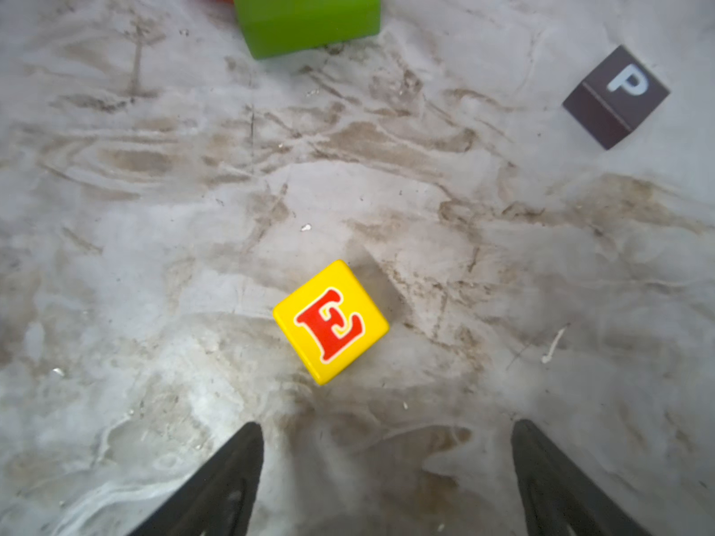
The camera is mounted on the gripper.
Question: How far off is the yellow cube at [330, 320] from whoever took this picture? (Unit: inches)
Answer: 3.9 in

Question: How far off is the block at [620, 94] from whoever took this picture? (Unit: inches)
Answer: 5.1 in

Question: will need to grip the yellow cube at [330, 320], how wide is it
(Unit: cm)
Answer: 2.9 cm

